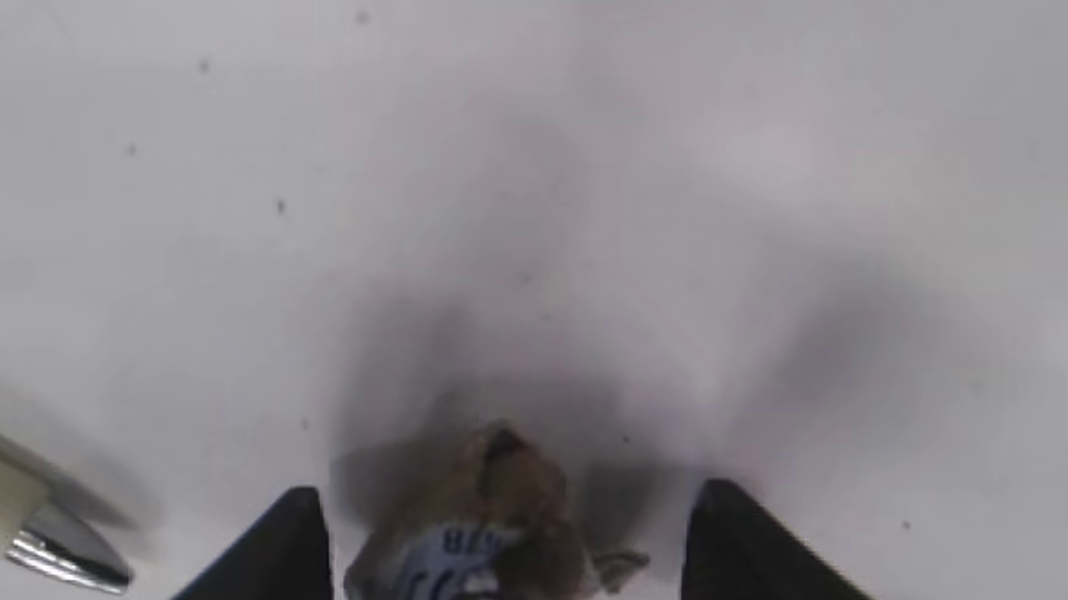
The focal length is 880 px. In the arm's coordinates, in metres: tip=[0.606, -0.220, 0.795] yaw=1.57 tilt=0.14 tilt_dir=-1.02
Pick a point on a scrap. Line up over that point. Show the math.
Scrap: pixel (461, 584)
Spot straight below the gripper: (500, 509)
Error right in the picture ≈ -0.003 m
Error up in the picture ≈ 0.005 m, after correcting for the viewing angle (in raw pixels, the point is below the landing spot)
Picture right, in the arm's axes = (cos(yaw), sin(yaw)) = (cos(1.57), sin(1.57)) = (0.001, 1.000)
Picture up, in the arm's axes = (-sin(yaw), cos(yaw)) = (-1.000, 0.001)
Move = error right · picture right + error up · picture up = -0.003 · (0.001, 1.000) + 0.005 · (-1.000, 0.001) = (-0.005, -0.003) m
Target = tip + move = (0.606, -0.220) + (-0.005, -0.003) = (0.601, -0.223) m
Distance to move = √((-0.005)² + (-0.003)²) = 0.006 m
Already lined up (within 0.02 m)? 0.006 < 0.02, so yes
